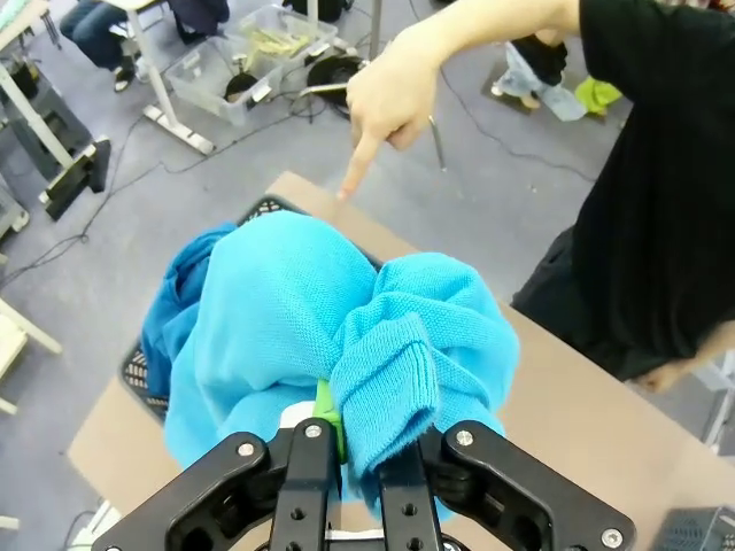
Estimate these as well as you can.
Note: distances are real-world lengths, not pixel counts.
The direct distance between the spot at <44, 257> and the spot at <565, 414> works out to 202 centimetres.
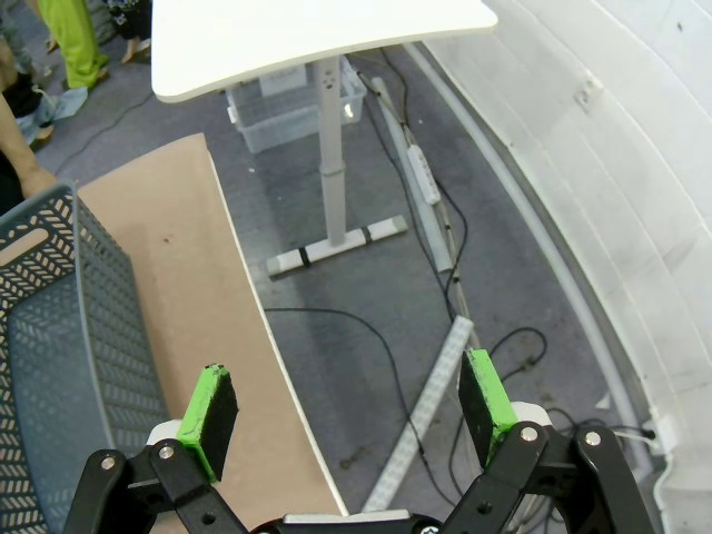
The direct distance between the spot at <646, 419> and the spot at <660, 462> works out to 18 centimetres.
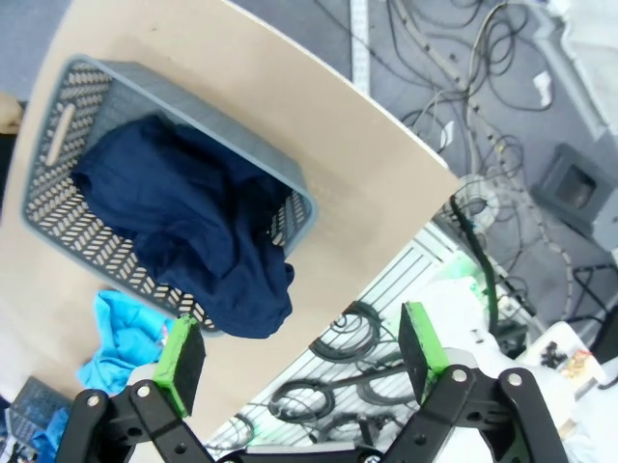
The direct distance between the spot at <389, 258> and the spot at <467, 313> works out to 33 centimetres.
